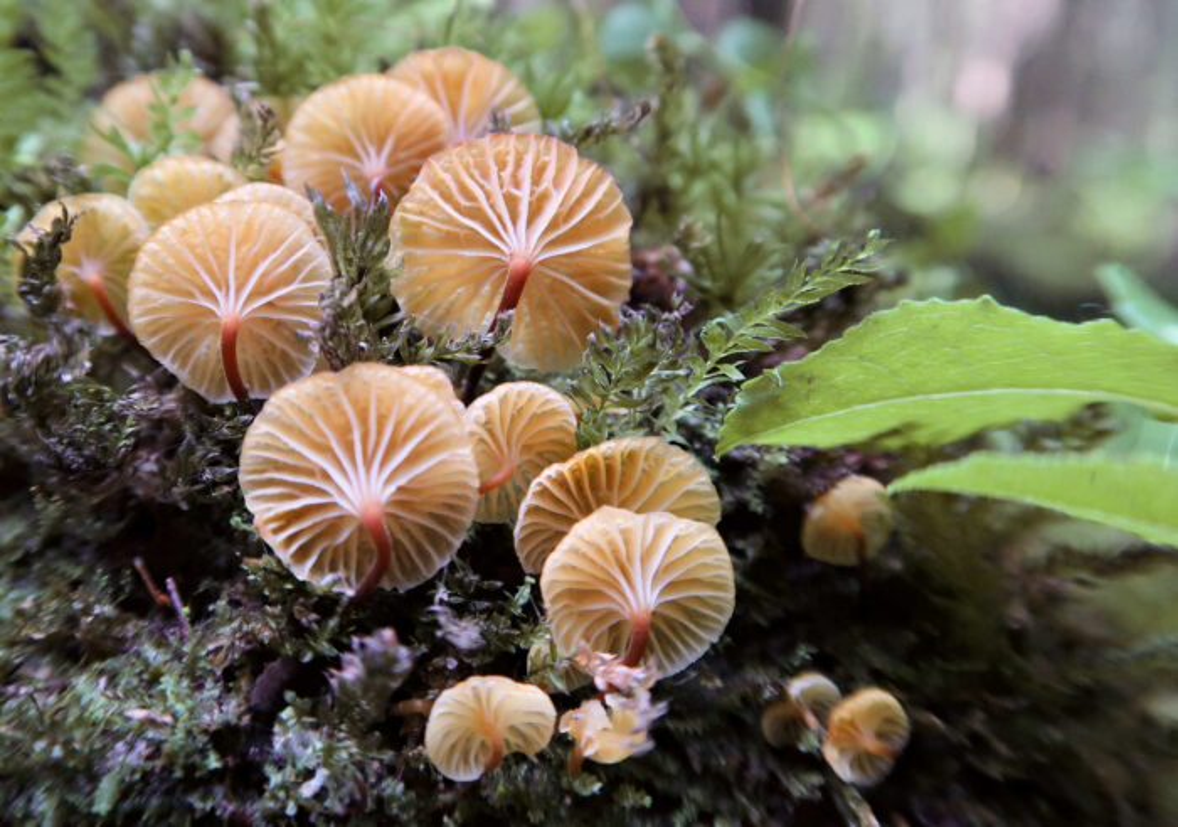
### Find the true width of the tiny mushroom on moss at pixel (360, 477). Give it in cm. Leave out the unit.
1.4

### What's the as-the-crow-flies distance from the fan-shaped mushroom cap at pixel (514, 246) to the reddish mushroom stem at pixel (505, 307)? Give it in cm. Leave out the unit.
0.4

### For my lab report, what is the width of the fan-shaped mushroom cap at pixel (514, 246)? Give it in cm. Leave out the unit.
1.6

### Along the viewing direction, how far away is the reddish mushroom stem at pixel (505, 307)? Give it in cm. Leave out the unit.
6.0

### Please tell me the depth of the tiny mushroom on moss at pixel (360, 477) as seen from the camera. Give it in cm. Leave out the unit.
5.1

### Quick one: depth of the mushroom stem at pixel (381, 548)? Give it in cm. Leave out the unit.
5.2

